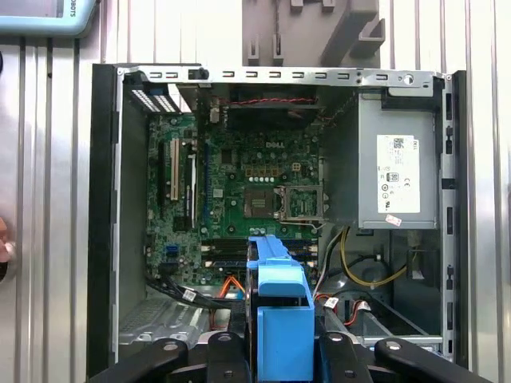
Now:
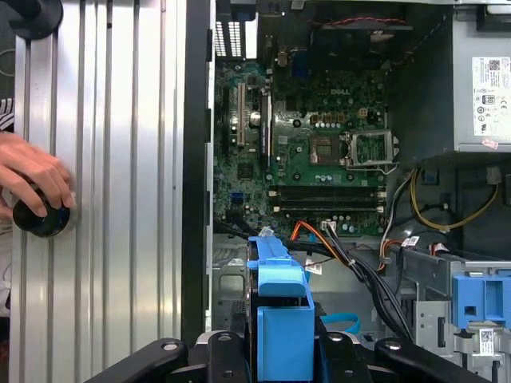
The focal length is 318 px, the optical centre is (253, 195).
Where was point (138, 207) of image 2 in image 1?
[78, 257]
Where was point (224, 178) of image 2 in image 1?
[160, 231]
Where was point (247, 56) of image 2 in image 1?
[183, 110]
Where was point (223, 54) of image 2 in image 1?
[157, 110]
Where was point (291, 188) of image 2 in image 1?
[226, 241]
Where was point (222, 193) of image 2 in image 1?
[158, 246]
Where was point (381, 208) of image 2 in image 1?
[312, 262]
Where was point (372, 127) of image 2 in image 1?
[306, 180]
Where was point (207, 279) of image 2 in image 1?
[113, 356]
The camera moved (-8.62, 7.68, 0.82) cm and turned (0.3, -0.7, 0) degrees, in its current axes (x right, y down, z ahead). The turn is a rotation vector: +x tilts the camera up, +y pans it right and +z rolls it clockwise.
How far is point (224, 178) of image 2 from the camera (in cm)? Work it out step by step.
Same point in image 1: (160, 231)
Lens distortion: small
Without the rotation = (160, 231) rotated by (-0.3, 0.7, 0) degrees = (164, 233)
Disparity in x = 164 - 224 = -60 px
Pixels from centre = 164 - 253 = -89 px
Depth = (focal length * move right - pixels from centre * move ahead) / disparity = (318 * (-8.62) - (-89) * 0.82) / (-60) = (-2741.16 - (-72.98)) / (-60) = -2668.18 / (-60) = 44.5 cm
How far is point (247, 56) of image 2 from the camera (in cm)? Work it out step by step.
Same point in image 1: (183, 110)
Lens distortion: small
Without the rotation = (183, 110) rotated by (-0.3, 0.7, 0) degrees = (187, 112)
Disparity in x = 187 - 247 = -60 px
Pixels from centre = 187 - 253 = -66 px
Depth = (focal length * move right - pixels from centre * move ahead) / disparity = (318 * (-8.62) - (-66) * 0.82) / (-60) = (-2741.16 - (-54.12)) / (-60) = -2687.04 / (-60) = 44.8 cm
